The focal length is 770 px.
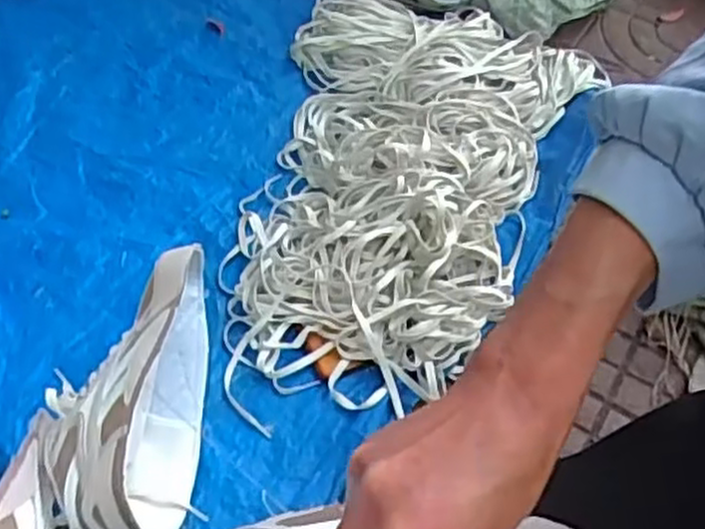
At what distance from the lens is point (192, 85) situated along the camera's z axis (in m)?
1.07

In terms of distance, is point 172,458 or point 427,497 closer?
point 427,497

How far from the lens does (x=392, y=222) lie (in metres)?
0.83

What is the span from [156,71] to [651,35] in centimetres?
74.5

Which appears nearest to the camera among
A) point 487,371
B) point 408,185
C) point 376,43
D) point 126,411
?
point 487,371

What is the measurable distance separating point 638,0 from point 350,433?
0.84 meters

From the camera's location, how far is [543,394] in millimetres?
310

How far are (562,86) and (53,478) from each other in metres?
0.76

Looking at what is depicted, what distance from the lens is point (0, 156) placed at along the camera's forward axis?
38.85 inches

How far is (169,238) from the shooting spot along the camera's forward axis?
0.92 metres

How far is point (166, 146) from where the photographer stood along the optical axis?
3.300ft

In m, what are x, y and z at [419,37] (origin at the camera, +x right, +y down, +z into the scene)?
(0.093, -0.314, 1.038)

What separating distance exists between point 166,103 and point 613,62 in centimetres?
64.2

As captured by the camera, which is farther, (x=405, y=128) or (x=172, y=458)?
(x=405, y=128)

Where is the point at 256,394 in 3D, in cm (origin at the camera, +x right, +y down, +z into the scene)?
(-9.5, 12.9, 79.8)

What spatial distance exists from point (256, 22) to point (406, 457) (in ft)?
3.14

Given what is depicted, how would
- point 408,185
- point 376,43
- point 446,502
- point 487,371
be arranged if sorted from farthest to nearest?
1. point 376,43
2. point 408,185
3. point 487,371
4. point 446,502

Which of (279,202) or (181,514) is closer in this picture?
(181,514)

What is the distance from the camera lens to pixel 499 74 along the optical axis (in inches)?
39.32

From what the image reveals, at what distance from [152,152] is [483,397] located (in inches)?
30.59

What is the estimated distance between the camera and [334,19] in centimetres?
107.1

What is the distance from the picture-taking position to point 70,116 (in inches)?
40.24

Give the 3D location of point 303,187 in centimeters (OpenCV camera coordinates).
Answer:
(-5.8, -9.6, 94.6)
